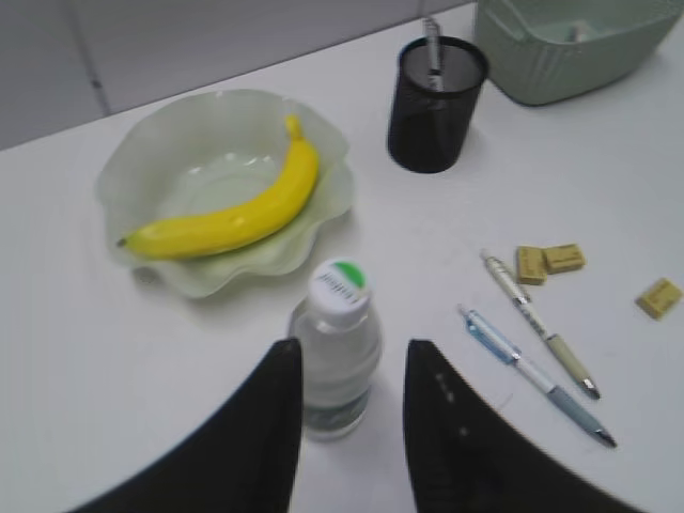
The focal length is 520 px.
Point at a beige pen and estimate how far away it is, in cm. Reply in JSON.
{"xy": [497, 267], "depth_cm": 45.0}
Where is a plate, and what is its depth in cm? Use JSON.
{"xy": [207, 152], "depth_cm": 51.2}
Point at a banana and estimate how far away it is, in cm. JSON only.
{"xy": [236, 227], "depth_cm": 43.5}
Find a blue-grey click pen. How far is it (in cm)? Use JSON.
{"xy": [478, 326], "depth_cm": 41.9}
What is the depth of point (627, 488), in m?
0.359
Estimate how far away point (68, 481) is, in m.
0.354
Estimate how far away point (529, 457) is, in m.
0.074
